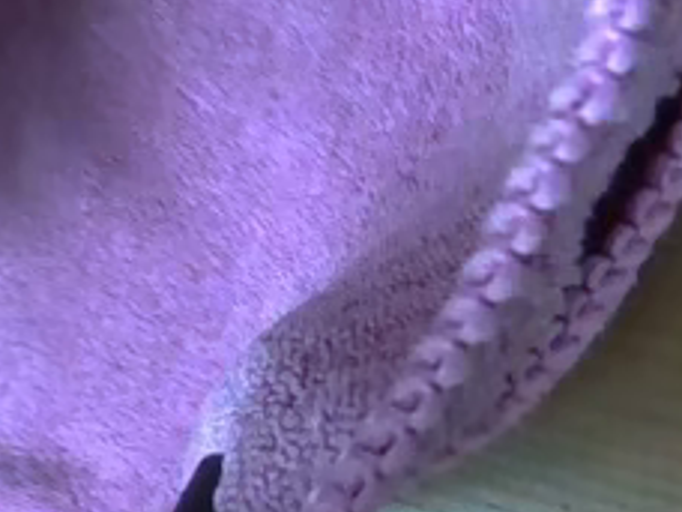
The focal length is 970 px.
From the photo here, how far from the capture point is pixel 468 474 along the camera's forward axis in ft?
0.635

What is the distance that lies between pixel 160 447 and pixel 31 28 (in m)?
0.095

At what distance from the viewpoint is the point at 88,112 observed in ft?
0.671

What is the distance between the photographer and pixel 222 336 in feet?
0.650

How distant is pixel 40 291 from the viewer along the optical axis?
20.9cm

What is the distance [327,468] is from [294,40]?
12.2 cm

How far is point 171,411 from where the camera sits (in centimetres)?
20.0

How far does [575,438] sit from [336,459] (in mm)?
112

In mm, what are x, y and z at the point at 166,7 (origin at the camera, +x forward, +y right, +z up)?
(198, -37, 52)

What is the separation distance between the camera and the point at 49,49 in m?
0.207

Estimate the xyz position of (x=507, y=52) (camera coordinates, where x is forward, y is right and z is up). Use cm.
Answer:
(17.4, 2.9, 3.7)

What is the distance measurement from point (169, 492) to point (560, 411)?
78 millimetres

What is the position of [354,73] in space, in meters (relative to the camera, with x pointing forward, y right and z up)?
(0.186, 0.002, 0.035)

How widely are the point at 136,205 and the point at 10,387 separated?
0.164 ft

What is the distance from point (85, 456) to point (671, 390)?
0.116 metres

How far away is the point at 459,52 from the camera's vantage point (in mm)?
178

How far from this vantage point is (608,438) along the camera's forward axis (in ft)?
0.612

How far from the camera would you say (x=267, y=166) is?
0.194 m
